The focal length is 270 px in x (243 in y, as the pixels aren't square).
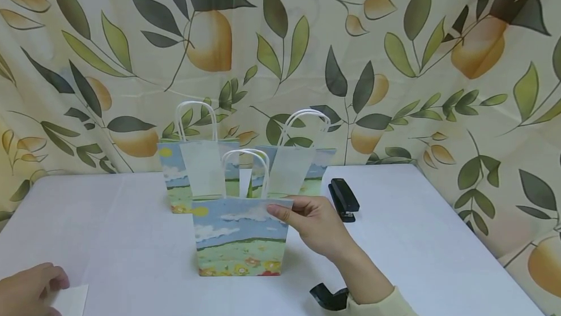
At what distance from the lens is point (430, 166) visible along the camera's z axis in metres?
0.750

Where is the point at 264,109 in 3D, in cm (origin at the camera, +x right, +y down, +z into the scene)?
(-3.6, -11.8, 60.3)

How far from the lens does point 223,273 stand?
0.473 meters

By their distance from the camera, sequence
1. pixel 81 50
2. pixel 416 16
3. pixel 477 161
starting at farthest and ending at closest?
pixel 477 161
pixel 416 16
pixel 81 50

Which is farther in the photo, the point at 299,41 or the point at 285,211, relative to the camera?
the point at 299,41

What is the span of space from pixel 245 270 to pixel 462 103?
1.917 ft

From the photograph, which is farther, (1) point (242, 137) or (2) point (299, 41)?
(1) point (242, 137)

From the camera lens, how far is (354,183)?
729mm

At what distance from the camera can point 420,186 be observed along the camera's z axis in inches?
29.44

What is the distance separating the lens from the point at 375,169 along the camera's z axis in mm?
781

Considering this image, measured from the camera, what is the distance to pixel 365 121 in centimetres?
67.2

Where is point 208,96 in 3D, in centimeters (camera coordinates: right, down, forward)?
(-15.0, -14.0, 55.4)

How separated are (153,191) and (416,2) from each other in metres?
0.659

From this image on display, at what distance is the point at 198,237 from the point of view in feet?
1.357

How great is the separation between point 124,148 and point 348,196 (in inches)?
20.85

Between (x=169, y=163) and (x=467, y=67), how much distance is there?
62.9 cm

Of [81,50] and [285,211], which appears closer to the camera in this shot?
[285,211]

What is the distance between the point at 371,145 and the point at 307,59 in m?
0.315

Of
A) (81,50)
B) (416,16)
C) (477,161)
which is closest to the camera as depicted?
(81,50)

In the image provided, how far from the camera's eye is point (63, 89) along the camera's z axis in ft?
1.593

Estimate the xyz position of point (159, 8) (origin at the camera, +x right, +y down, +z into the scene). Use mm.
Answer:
(-192, -263, 422)

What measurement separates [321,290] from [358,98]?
17.22 inches

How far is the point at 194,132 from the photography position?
0.611 m
